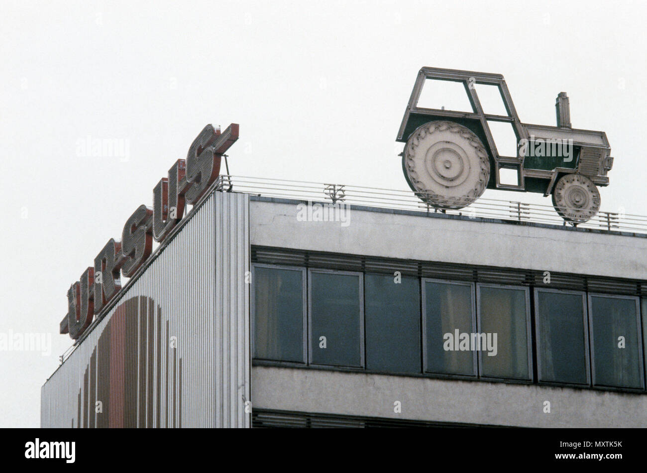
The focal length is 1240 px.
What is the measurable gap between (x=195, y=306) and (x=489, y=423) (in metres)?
9.03

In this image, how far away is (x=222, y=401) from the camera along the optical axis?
106ft

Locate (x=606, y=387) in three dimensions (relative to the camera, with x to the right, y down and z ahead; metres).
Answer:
(8.46, 4.49, 37.00)

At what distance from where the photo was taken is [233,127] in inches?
1384

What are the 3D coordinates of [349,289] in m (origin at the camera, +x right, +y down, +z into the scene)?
(0.72, 1.48, 34.97)

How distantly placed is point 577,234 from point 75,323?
2067cm

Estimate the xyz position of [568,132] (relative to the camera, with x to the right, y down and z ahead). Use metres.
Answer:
(8.26, -3.51, 41.75)

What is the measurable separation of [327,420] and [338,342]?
2.18 m

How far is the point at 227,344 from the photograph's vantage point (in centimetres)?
3278

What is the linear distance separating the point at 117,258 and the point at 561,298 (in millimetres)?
15780

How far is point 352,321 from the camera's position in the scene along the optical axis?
34.8 meters

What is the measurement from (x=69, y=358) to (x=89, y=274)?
3.38 metres

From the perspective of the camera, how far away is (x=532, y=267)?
122ft

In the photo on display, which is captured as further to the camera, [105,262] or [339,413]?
[105,262]

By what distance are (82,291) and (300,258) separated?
51.8 ft

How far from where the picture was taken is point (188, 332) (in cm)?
3450

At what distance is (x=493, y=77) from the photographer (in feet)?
134

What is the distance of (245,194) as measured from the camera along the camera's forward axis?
34219 mm

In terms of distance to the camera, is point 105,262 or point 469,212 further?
point 105,262

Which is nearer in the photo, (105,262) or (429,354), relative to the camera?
(429,354)

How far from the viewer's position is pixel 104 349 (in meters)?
42.7
